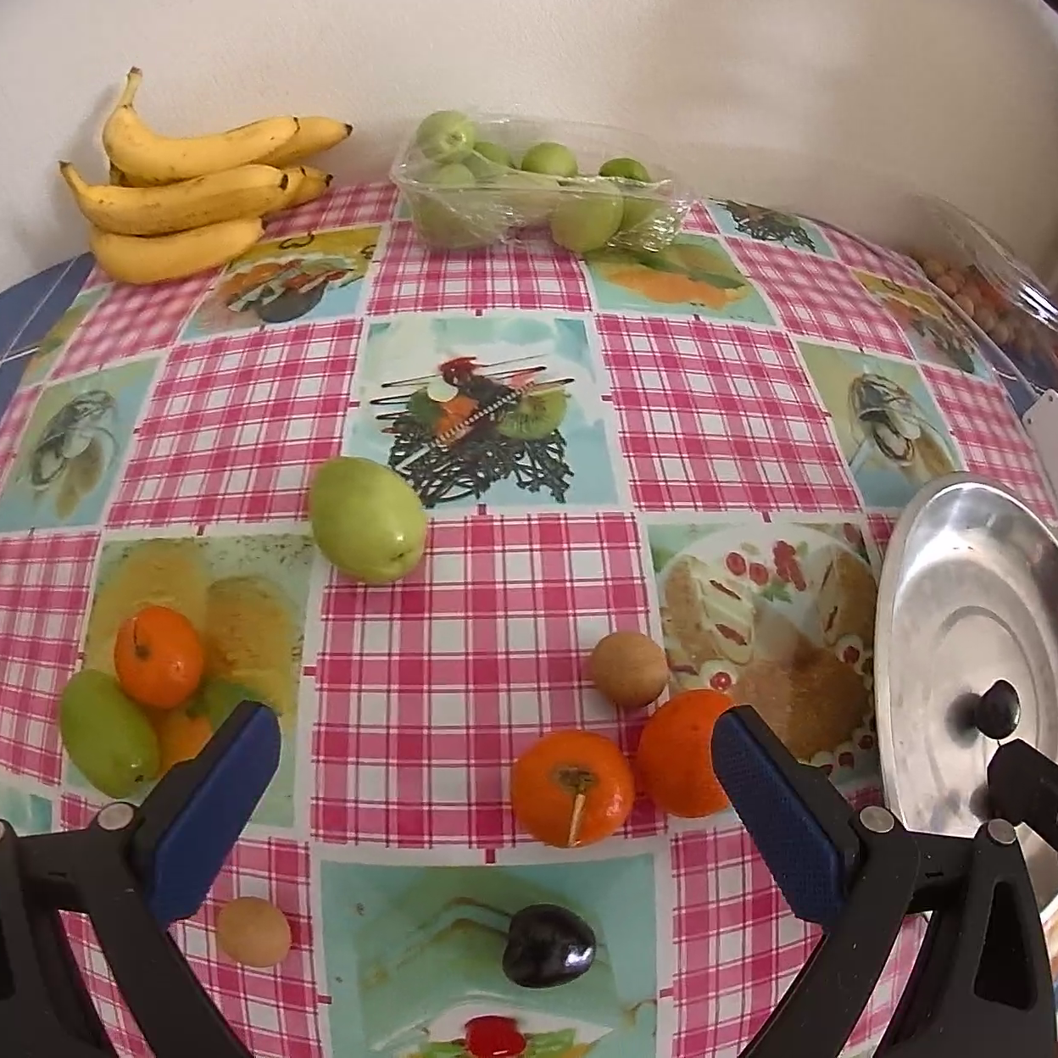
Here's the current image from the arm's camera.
Q: the green pear-shaped fruit located at 369,520, width
(A) 4.2 cm
(B) 2.7 cm
(C) 1.8 cm
A: A
Q: The dark cherry located at 548,946 vs the green pear-shaped fruit located at 369,520, which is nearer the lens?
(A) the dark cherry
(B) the green pear-shaped fruit
A: A
Q: Determine the distance from the small brown fruit located at 628,666 to the dark cherry located at 548,946.
(A) 9.2 cm
(B) 13.3 cm
A: A
